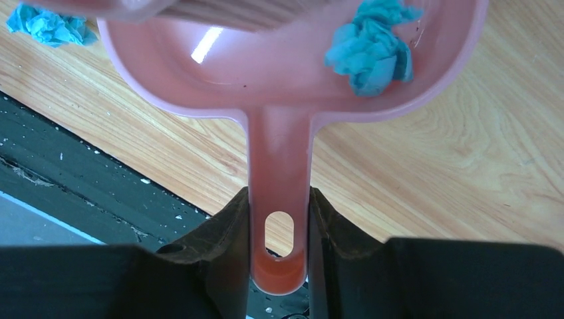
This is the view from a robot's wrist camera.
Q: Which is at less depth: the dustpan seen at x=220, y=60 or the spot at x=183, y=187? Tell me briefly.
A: The dustpan seen at x=220, y=60, I think.
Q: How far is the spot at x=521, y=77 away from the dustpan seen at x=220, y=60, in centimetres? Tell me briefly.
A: approx 14.8 centimetres
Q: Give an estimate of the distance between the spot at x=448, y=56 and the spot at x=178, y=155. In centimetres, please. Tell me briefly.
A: Around 17.7 centimetres.
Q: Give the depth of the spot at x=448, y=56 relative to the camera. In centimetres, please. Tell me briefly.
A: Roughly 10.3 centimetres from the viewpoint.
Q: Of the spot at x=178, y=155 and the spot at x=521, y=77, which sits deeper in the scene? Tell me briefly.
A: the spot at x=178, y=155
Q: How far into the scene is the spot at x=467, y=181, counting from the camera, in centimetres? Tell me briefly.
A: I'd say 18.1 centimetres.
